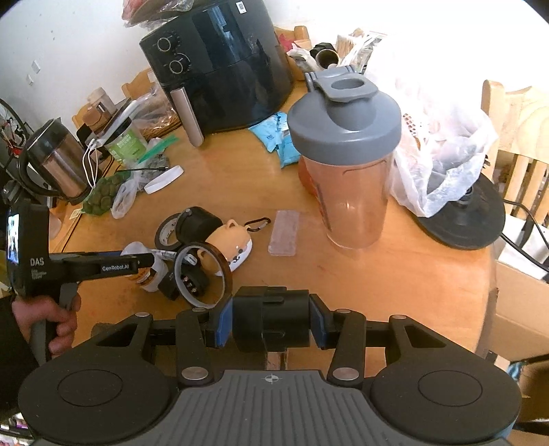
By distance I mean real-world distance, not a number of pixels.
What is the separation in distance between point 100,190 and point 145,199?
0.483 ft

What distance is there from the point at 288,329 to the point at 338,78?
160 mm

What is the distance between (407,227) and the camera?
0.954 feet

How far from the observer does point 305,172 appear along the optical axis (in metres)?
0.333

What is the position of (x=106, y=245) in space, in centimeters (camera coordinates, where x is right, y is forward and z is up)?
(-33.8, 45.3, -1.4)

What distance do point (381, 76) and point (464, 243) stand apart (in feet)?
0.755

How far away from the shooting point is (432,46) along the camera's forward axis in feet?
0.795

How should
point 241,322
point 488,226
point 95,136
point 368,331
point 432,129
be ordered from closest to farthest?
point 368,331 → point 241,322 → point 488,226 → point 432,129 → point 95,136

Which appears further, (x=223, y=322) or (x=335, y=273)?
(x=335, y=273)

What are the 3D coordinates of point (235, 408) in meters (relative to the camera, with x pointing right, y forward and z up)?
(-0.007, 0.045, -0.035)

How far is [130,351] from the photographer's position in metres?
0.060

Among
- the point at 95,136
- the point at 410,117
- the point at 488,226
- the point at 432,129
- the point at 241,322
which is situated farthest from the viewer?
the point at 95,136

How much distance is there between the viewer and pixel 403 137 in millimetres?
240

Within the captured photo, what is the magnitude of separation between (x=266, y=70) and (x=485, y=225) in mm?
476

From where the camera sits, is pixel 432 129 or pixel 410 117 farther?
pixel 432 129

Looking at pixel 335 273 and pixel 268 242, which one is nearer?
pixel 335 273

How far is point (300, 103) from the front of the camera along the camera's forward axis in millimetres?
182

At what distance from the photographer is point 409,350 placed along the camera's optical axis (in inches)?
2.49

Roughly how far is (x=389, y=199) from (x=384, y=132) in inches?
7.52

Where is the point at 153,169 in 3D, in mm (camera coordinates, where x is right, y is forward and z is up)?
(-258, 512, 153)

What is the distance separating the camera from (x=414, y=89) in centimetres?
29.4

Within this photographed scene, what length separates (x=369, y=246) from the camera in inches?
11.59

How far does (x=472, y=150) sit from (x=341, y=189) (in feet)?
0.634
